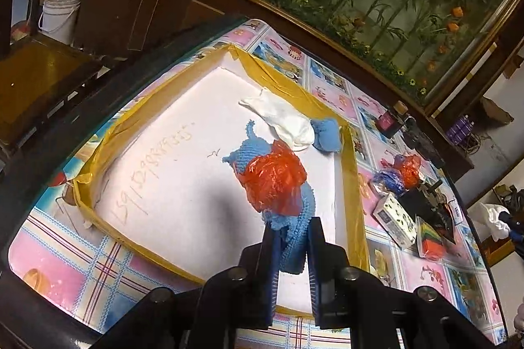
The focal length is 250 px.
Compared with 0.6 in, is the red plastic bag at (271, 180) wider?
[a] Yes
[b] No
[a]

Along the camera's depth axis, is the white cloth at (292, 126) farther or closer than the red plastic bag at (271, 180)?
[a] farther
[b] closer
[a]

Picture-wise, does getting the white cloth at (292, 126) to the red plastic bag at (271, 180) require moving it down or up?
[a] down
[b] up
[a]

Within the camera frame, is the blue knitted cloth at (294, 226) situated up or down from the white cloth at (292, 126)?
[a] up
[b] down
[b]

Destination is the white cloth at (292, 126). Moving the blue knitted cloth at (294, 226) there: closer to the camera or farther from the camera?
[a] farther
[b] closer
[a]

